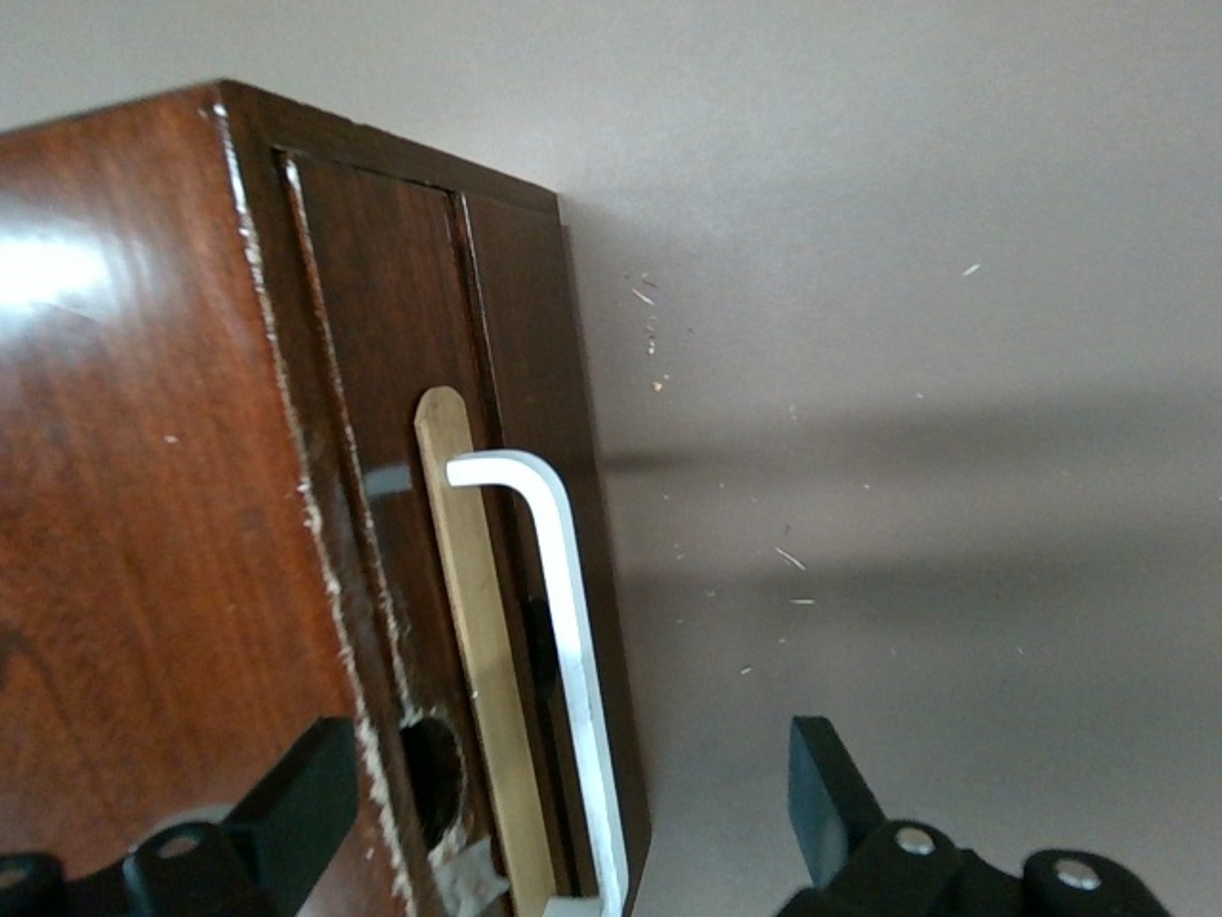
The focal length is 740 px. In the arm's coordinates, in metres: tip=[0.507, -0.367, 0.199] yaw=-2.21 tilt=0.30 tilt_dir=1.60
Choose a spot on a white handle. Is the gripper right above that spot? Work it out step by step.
White handle: pixel (562, 612)
Going straight down, the gripper lands at: (696, 480)
Gap right in the image: about -0.016 m
Gap up in the image: about 0.009 m (as if seen from straight overhead; perspective puts the point's pixel below the landing spot)
Image right, in the arm's axes = (cos(yaw), sin(yaw)) = (cos(-2.21), sin(-2.21)) = (-0.597, -0.803)
Image up, in the arm's axes = (-sin(yaw), cos(yaw)) = (0.803, -0.597)
Move = gap right * image right + gap up * image up = -0.016 * (-0.597, -0.803) + 0.009 * (0.803, -0.597) = (0.017, 0.007) m
Target = tip + move = (0.507, -0.367) + (0.017, 0.007) = (0.524, -0.360) m
Length of the move = sqrt(0.017^2 + 0.007^2) = 0.018 m
Lined up (within 0.02 m)? 0.018 < 0.02, so yes
